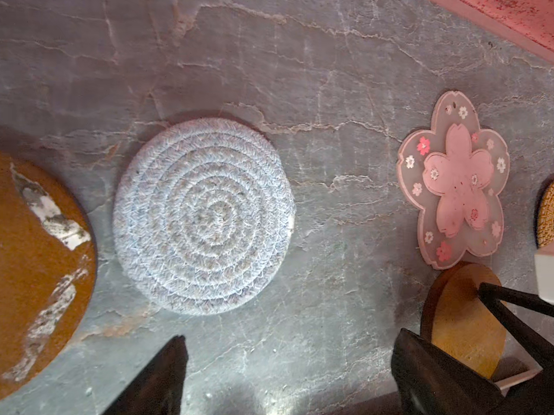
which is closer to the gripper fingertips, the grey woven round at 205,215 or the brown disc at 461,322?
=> the grey woven round
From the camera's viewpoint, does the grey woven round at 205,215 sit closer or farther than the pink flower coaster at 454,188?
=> closer
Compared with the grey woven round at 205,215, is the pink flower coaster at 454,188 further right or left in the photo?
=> right
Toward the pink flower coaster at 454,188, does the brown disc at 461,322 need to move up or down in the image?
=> up
